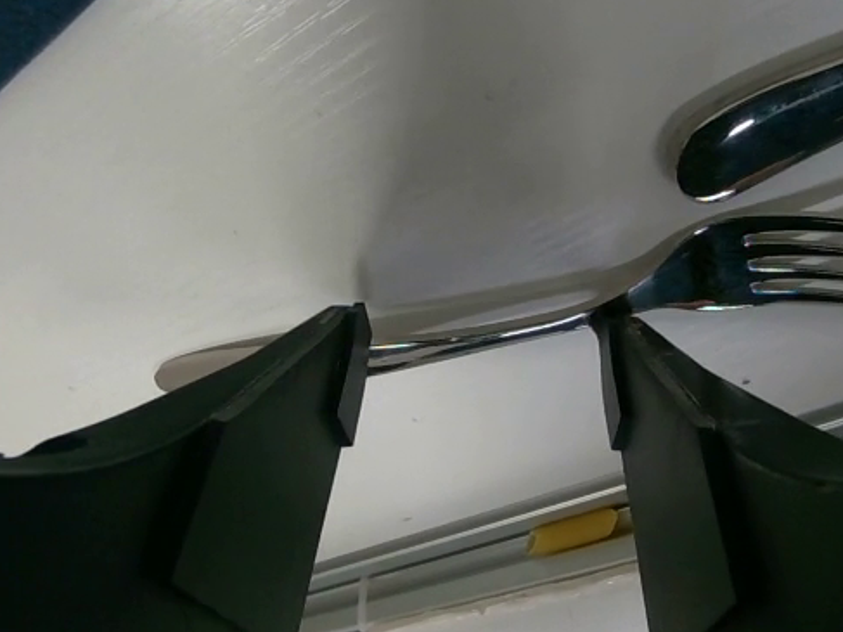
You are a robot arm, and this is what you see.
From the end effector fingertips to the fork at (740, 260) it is 57mm.
